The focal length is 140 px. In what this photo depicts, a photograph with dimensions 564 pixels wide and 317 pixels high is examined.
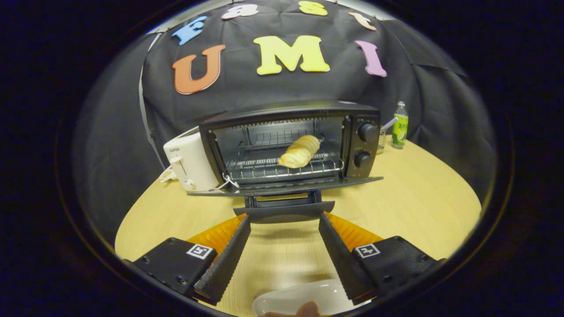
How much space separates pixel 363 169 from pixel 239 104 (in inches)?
21.55

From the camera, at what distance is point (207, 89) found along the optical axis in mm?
485

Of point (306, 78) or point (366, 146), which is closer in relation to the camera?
point (366, 146)

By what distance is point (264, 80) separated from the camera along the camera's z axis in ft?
1.681

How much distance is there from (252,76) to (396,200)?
695mm

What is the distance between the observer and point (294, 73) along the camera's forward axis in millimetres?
508

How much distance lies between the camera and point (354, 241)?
79 millimetres

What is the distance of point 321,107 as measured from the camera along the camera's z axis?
0.212 m

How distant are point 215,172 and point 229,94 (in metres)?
0.454

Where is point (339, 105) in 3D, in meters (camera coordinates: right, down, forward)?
(0.100, -0.118, 0.232)

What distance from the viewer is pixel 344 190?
27.4 centimetres

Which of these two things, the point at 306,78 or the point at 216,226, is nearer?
the point at 216,226

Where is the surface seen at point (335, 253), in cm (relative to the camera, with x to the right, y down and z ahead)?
(3.8, 8.2, 8.0)

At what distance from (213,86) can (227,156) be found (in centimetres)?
47.1

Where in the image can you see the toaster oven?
(291, 145)

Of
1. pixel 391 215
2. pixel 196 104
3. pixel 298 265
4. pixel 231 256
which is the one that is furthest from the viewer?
pixel 196 104

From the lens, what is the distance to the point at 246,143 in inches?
15.56

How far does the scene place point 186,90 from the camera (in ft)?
1.512
